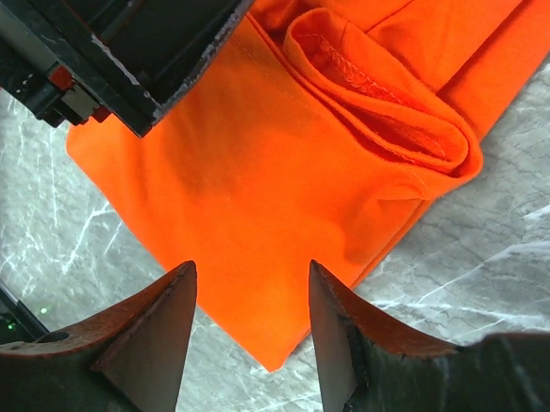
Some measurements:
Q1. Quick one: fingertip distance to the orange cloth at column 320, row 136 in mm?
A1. 65 millimetres

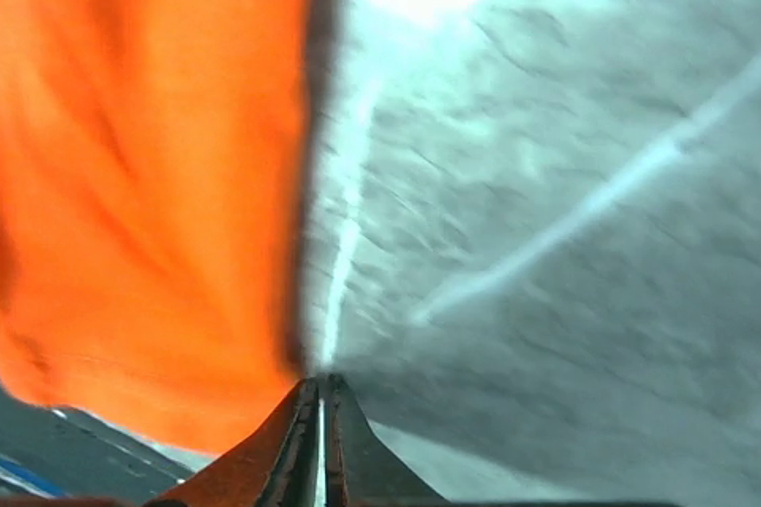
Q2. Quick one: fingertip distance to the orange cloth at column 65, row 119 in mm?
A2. 81 millimetres

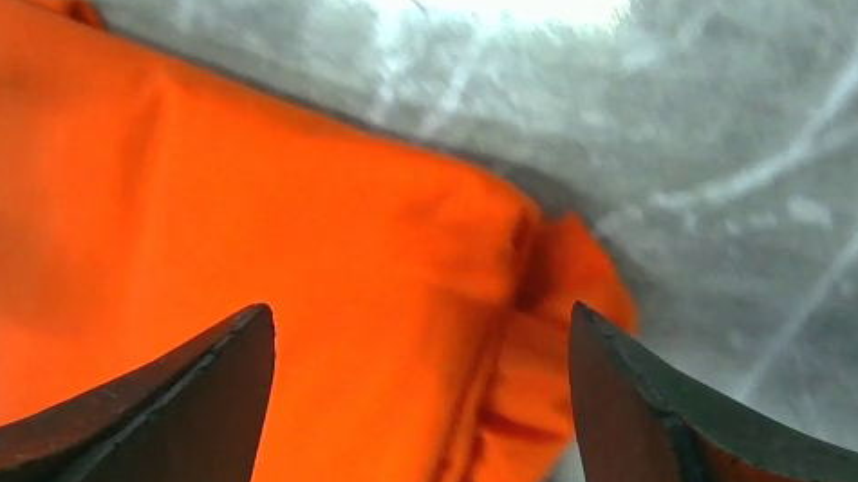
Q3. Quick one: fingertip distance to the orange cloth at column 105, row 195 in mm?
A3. 112 millimetres

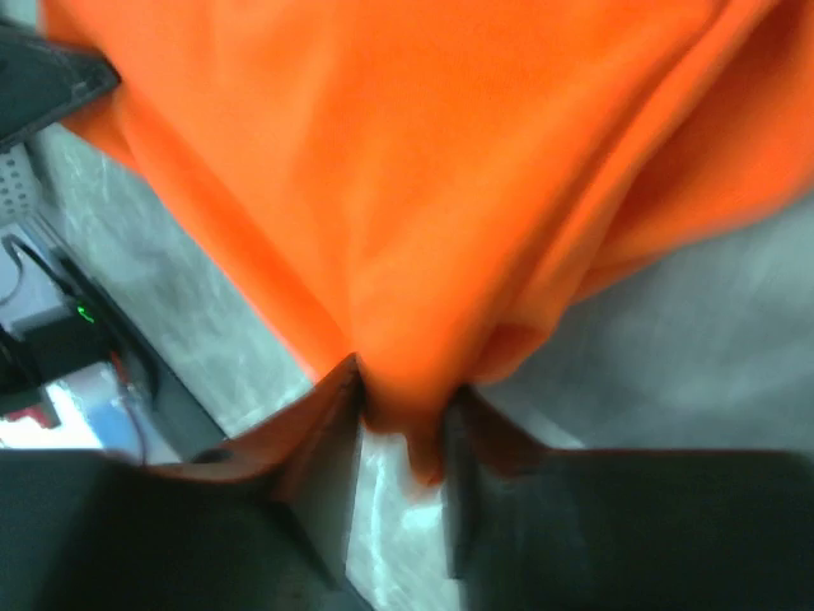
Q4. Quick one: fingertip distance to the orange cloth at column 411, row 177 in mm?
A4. 56 millimetres

